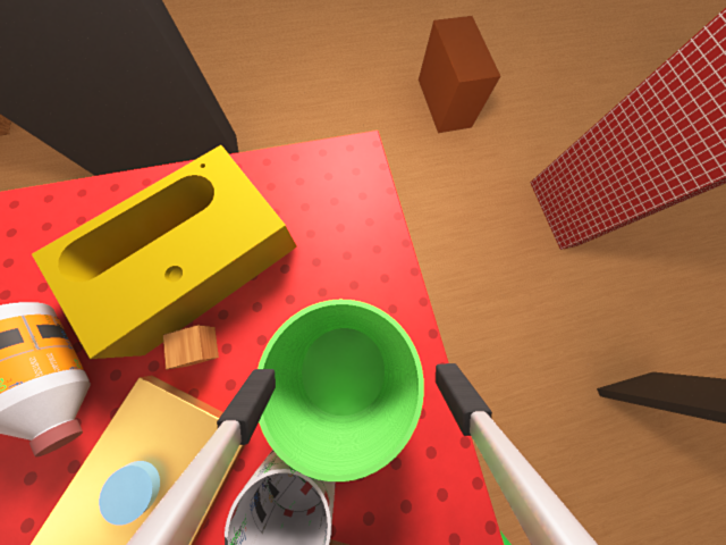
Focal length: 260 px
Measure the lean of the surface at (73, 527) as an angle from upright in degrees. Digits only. 90
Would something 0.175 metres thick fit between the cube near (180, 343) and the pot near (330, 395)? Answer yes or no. no
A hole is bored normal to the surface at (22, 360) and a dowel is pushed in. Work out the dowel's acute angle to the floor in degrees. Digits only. 48
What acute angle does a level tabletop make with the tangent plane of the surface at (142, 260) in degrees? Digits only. 0
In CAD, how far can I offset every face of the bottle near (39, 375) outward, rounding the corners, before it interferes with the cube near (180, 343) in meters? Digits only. 0.083
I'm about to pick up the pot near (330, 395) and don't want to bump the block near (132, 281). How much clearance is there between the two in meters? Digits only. 0.091
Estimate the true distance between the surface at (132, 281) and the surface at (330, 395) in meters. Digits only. 0.230
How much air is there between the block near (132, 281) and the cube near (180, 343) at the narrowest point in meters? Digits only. 0.008
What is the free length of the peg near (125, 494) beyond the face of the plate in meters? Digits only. 0.010
